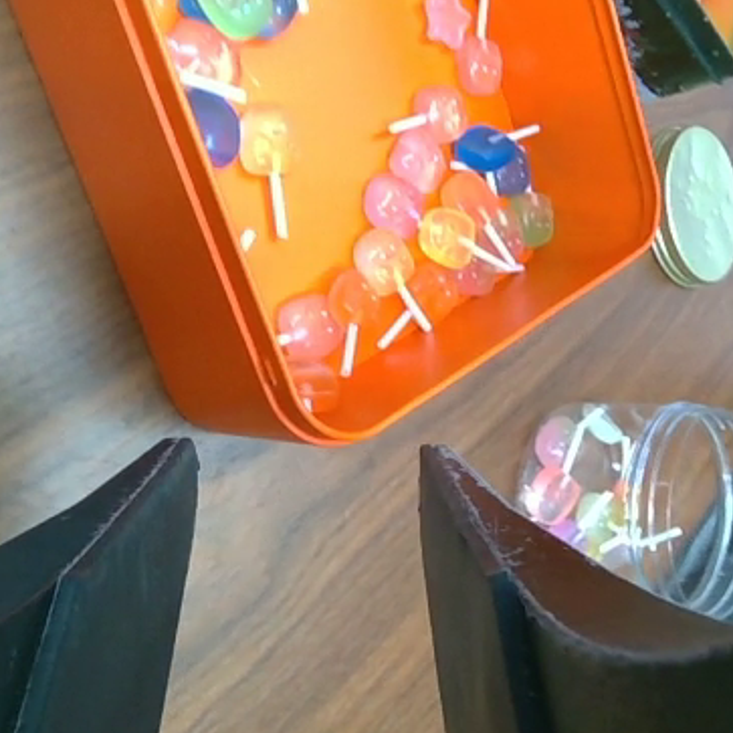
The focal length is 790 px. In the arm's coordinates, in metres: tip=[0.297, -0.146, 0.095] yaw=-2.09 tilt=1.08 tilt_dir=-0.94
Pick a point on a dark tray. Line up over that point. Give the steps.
Dark tray: at (661, 31)
Where the gripper would land: (127, 440)
Error right in the picture ≈ 0.220 m
Error up in the picture ≈ 0.171 m
Picture right, in the arm's axes = (cos(yaw), sin(yaw)) = (cos(-2.09), sin(-2.09)) = (-0.496, -0.868)
Picture up, in the arm's axes = (-sin(yaw), cos(yaw)) = (0.868, -0.496)
Move = error right × picture right + error up × picture up = 0.220 × (-0.496, -0.868) + 0.171 × (0.868, -0.496) = (0.039, -0.276) m
Goal = tip + move = (0.297, -0.146) + (0.039, -0.276) = (0.336, -0.422) m
Distance to move = √(0.039² + (-0.276)²) = 0.279 m
Lined up already (within 0.02 m)? 0.279 ≥ 0.02, so no
